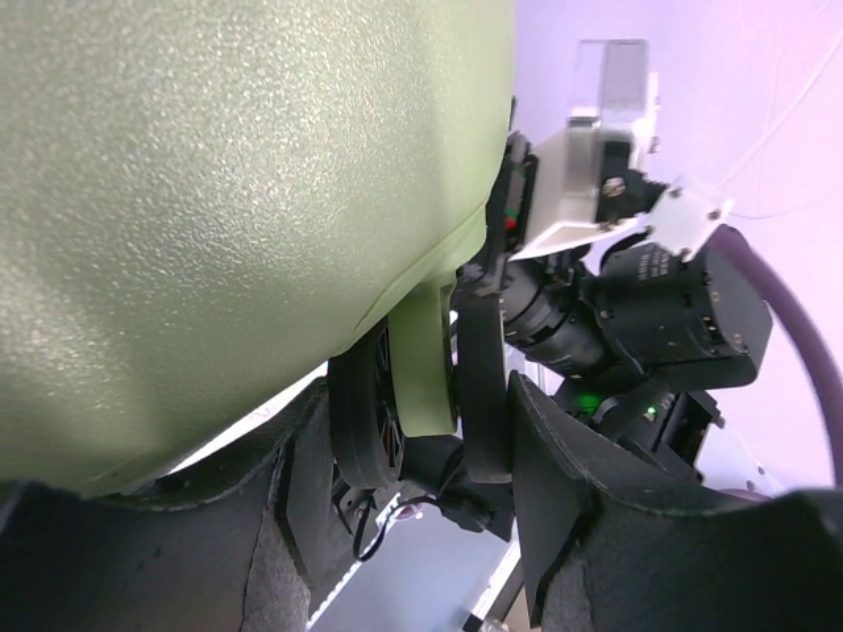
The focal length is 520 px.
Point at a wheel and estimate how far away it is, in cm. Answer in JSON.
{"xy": [481, 358], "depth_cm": 13.2}
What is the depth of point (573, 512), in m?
0.073
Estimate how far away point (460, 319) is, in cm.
13.7
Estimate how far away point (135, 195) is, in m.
0.064
